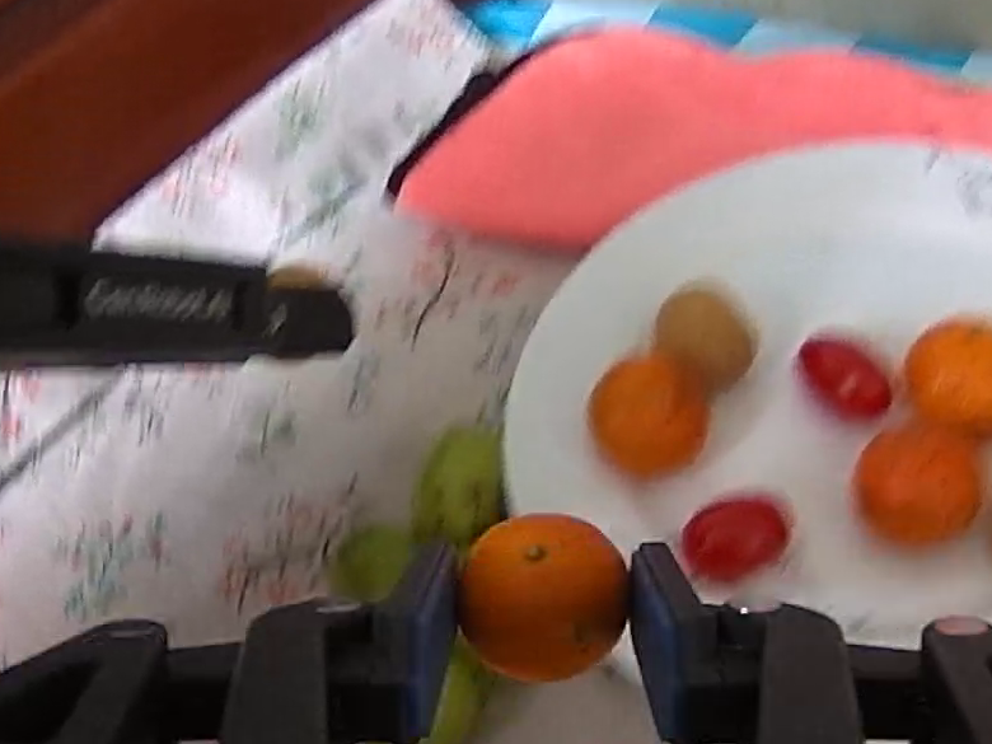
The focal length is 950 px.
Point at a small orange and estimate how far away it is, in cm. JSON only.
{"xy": [542, 595], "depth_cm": 12.8}
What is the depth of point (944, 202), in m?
0.28
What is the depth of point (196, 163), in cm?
40.0
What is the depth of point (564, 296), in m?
0.29
